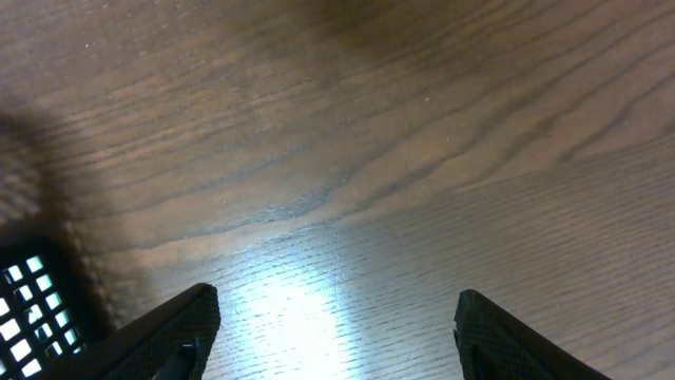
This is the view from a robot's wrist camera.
**Less than 0.34 m between the lens and point 422,67?
a) No
b) Yes**
b

**How far is it from point 329,167 over to point 422,67?
a) 0.175 m
b) 0.081 m**
b

**Point 294,92 — depth?
a) 0.205 m
b) 0.110 m
c) 0.059 m
d) 0.032 m**
a

**How far from the camera would you say point 332,79 is?
a) 0.203 m
b) 0.143 m
c) 0.289 m**
a

**Range to point 616,38?
a) 0.123 m
b) 0.198 m
c) 0.317 m
d) 0.077 m**
b

